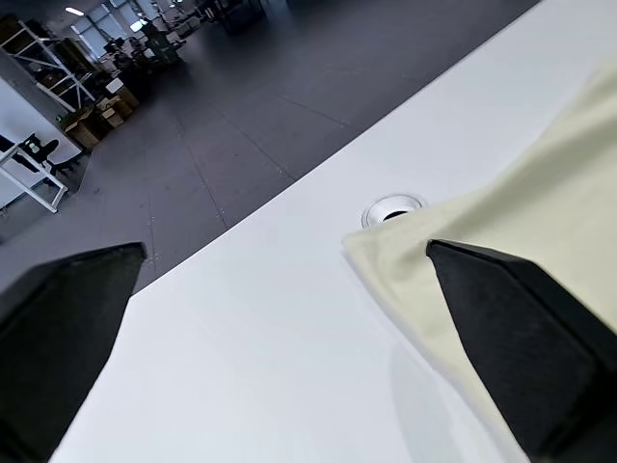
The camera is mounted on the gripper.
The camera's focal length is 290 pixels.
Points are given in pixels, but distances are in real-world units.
Prompt: Distance between the point at <86, 375> and the point at <288, 428> please
Response: 17.9 centimetres

Prompt: Distance between the point at <465, 322> and the point at <412, 106> please
Response: 40.6 centimetres

Prompt: Distance between the point at <297, 371> and the point at <326, 399> please
Response: 3.3 centimetres

Prompt: Work out how far the point at <326, 399> is from the camera's viewpoint.
Response: Around 21.6 centimetres.

